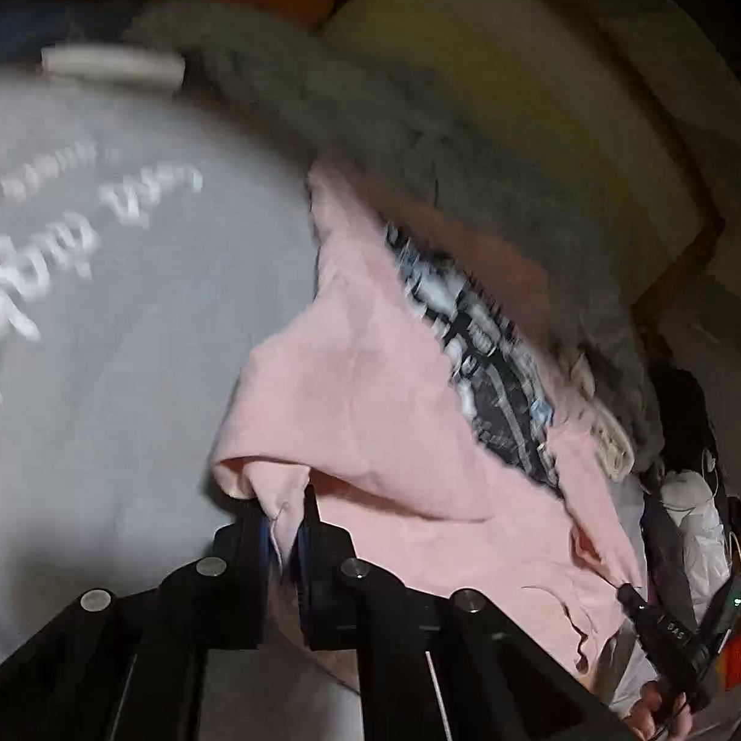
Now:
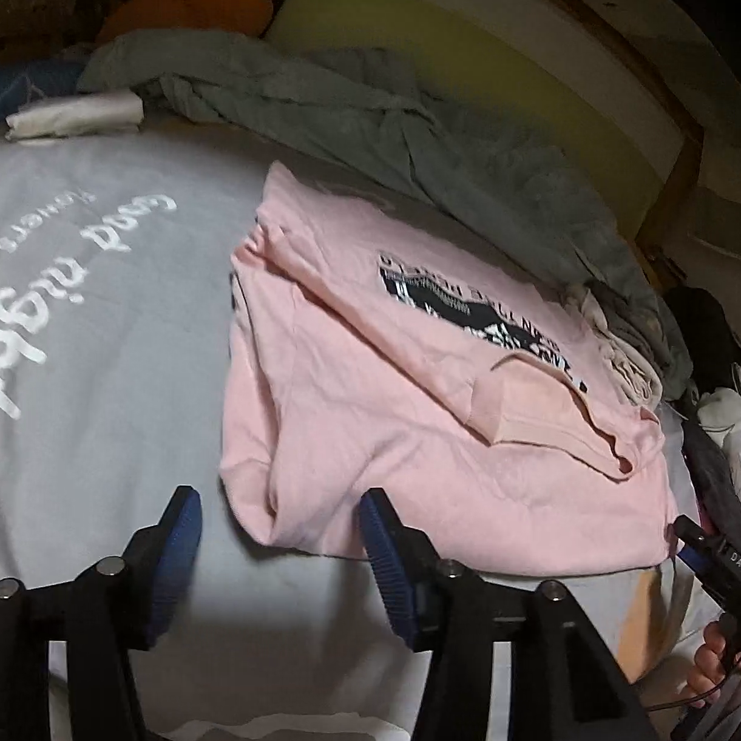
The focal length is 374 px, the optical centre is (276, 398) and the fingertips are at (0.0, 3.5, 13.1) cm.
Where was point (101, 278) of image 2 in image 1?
[112, 249]
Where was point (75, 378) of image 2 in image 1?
[68, 365]
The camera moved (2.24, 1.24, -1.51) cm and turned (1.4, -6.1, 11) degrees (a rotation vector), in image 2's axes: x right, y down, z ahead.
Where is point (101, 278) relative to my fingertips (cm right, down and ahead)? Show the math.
Same point in image 1: (112, 249)
Lens distortion: large, but it has little effect on this depth
Without the rotation = (112, 249) rotated by (-1.4, 6.1, -11) degrees = (136, 294)
Disparity in x = 136 - 101 = 35 px
Pixels from centre = 136 - 276 = -140 px
Depth = (focal length × move right - pixels from centre × move ahead) / disparity = (374 × 2.24 - (-140) × (-1.51)) / 35 = (837.76 - 211.4) / 35 = 626.36 / 35 = 17.9 cm
Right of the camera ≈ -9.5 cm
Down from the camera ≈ -6.5 cm
Offset = (right, down, depth) - fingertips = (-9.5, -6.5, 17.9) - (0.0, 3.5, 13.1) = (-9.5, -10.0, 4.8) cm
If I closed now, would that point be between the fingertips? no
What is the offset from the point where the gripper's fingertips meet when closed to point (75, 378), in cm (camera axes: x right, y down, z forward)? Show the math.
Same point in image 1: (68, 365)
Lens distortion: large, but it has little effect on this depth
Without the rotation = (68, 365) rotated by (-1.4, 6.1, -11) degrees = (116, 410)
Disparity in x = 116 - 75 = 41 px
Pixels from centre = 116 - 276 = -160 px
Depth = (focal length × move right - pixels from centre × move ahead) / disparity = (374 × 2.24 - (-160) × (-1.51)) / 41 = (837.76 - 241.6) / 41 = 596.16 / 41 = 14.5 cm
Right of the camera ≈ -8.7 cm
Down from the camera ≈ -0.9 cm
Offset = (right, down, depth) - fingertips = (-8.7, -0.9, 14.5) - (0.0, 3.5, 13.1) = (-8.7, -4.4, 1.4) cm
If I closed now, would that point be between the fingertips? no
